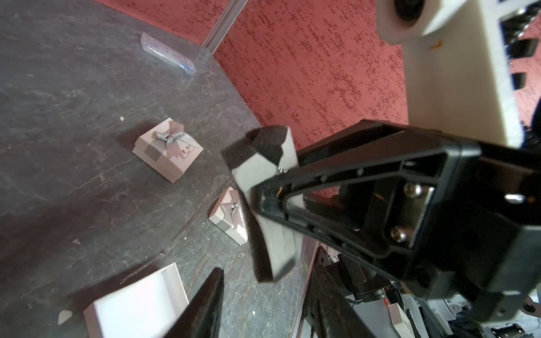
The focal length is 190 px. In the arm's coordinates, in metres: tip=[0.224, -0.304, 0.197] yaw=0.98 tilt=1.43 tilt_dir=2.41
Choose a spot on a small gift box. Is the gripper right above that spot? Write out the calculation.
Small gift box: pixel (166, 147)
Going straight down, the gripper lands at: (268, 275)
Gap right in the image ≈ -0.070 m
Gap up in the image ≈ 0.198 m
Image right, in the arm's axes = (cos(yaw), sin(yaw)) = (cos(0.98), sin(0.98)) = (0.557, 0.830)
Image up, in the arm's axes = (-sin(yaw), cos(yaw)) = (-0.830, 0.557)
Move = gap right * image right + gap up * image up = -0.070 * (0.557, 0.830) + 0.198 * (-0.830, 0.557) = (-0.203, 0.052) m
New position = tip + move = (0.224, -0.304) + (-0.203, 0.052) = (0.021, -0.252) m
Distance to move = sqrt((-0.203)^2 + 0.052^2) = 0.210 m
Lined up (within 0.02 m)? 0.210 >= 0.02, so no
